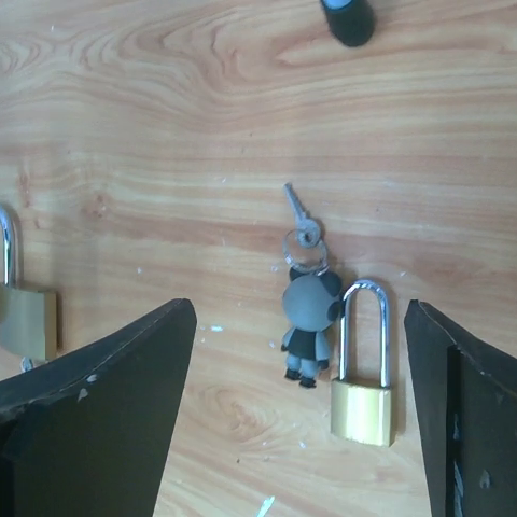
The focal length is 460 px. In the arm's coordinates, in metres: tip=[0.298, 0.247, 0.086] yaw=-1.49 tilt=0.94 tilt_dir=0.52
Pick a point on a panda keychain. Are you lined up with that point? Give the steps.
Panda keychain: at (311, 296)
Spot straight below the gripper: (376, 287)
Gap right in the image ~ -0.026 m
Gap up in the image ~ -0.004 m
Image right, in the arm's axes = (cos(yaw), sin(yaw)) = (cos(-1.49), sin(-1.49)) = (0.081, -0.997)
Image up, in the arm's axes = (-sin(yaw), cos(yaw)) = (0.997, 0.081)
Move = gap right * image right + gap up * image up = -0.026 * (0.081, -0.997) + (-0.004) * (0.997, 0.081) = (-0.006, 0.026) m
Target = tip + move = (0.298, 0.247) + (-0.006, 0.026) = (0.292, 0.273) m
Distance to move = sqrt((-0.006)**2 + 0.026**2) = 0.027 m
Lined up (within 0.02 m)? 0.027 >= 0.02, so no
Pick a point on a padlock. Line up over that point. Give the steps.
Padlock: at (362, 401)
Spot straight below the gripper: (376, 287)
Gap right in the image ~ -0.003 m
Gap up in the image ~ -0.050 m
Image right, in the arm's axes = (cos(yaw), sin(yaw)) = (cos(-1.49), sin(-1.49)) = (0.081, -0.997)
Image up, in the arm's axes = (-sin(yaw), cos(yaw)) = (0.997, 0.081)
Move = gap right * image right + gap up * image up = -0.003 * (0.081, -0.997) + (-0.050) * (0.997, 0.081) = (-0.050, -0.001) m
Target = tip + move = (0.298, 0.247) + (-0.050, -0.001) = (0.248, 0.246) m
Distance to move = sqrt((-0.050)**2 + (-0.001)**2) = 0.050 m
Already lined up (within 0.02 m)? 0.050 >= 0.02, so no
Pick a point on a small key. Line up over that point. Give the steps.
Small key: at (308, 226)
Spot straight below the gripper: (376, 287)
Gap right in the image ~ -0.035 m
Gap up in the image ~ 0.028 m
Image right, in the arm's axes = (cos(yaw), sin(yaw)) = (cos(-1.49), sin(-1.49)) = (0.081, -0.997)
Image up, in the arm's axes = (-sin(yaw), cos(yaw)) = (0.997, 0.081)
Move = gap right * image right + gap up * image up = -0.035 * (0.081, -0.997) + 0.028 * (0.997, 0.081) = (0.025, 0.037) m
Target = tip + move = (0.298, 0.247) + (0.025, 0.037) = (0.323, 0.284) m
Distance to move = sqrt(0.025**2 + 0.037**2) = 0.045 m
Already lined up (within 0.02 m)? 0.045 >= 0.02, so no
